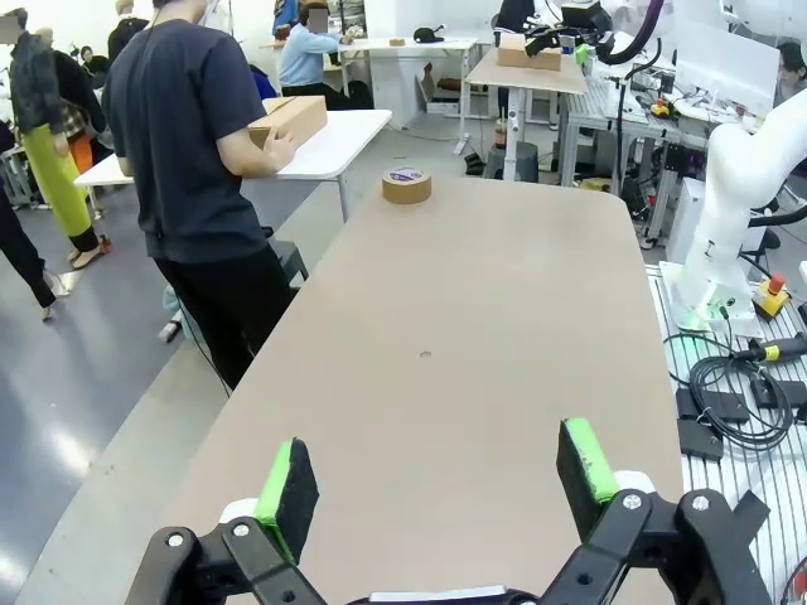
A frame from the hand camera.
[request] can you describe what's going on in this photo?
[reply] a gripper with green-edged black fingers is held over a mostly bare tan table in a busy workshop or lab. a person in a dark t-shirt stands to the left by a white table with a cardboard box, and a white robot arm is on the right. more people, mannequin-like figures and work tables fill the background.
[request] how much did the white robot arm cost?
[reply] can't tell from the photo
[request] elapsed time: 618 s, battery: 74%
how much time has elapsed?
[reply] 618 s
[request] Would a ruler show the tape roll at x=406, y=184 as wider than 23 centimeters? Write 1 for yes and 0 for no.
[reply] 0
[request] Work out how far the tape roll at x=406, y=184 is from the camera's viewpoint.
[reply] 93.8 centimeters, roughly.
